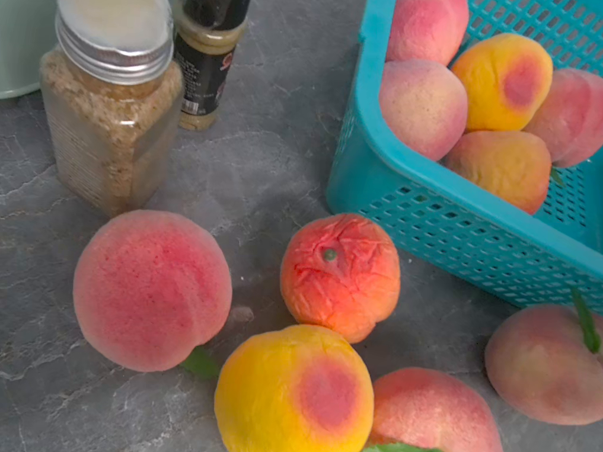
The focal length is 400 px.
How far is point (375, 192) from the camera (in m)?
0.24
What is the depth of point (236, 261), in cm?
25.9
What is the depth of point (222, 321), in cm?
19.8
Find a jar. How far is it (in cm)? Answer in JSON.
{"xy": [109, 74], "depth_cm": 14.8}
